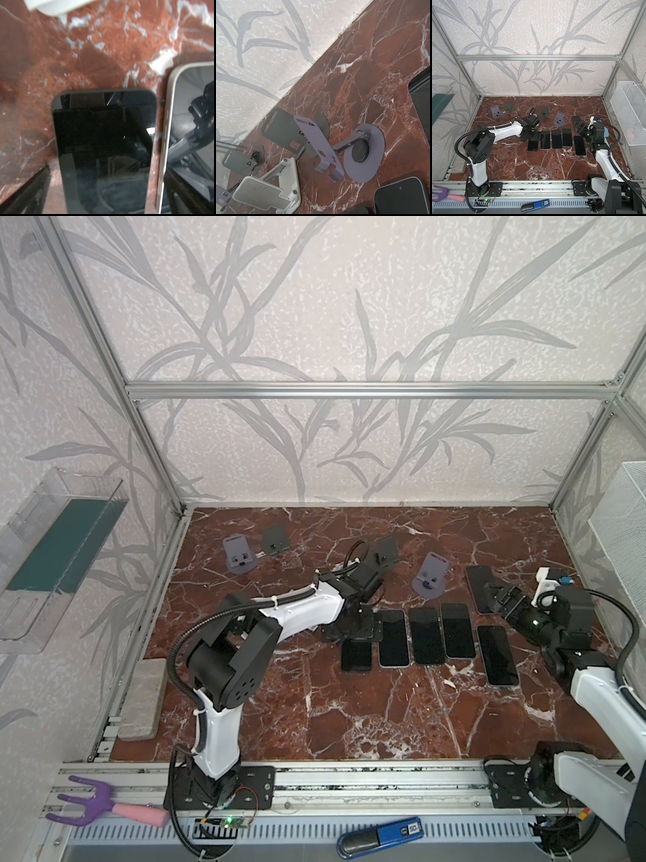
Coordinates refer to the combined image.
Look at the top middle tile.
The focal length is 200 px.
* **camera range to the point at [349, 12]:** 488 millimetres
* **true distance the point at [349, 12] to the white phone stand at pixel [270, 194]:** 407 millimetres
* **the point at [234, 10] observed depth:** 514 millimetres
* **depth of the white phone stand at pixel [270, 194]:** 387 millimetres
* **estimated 3D distance, the point at [234, 10] to the point at [301, 186]:** 391 millimetres
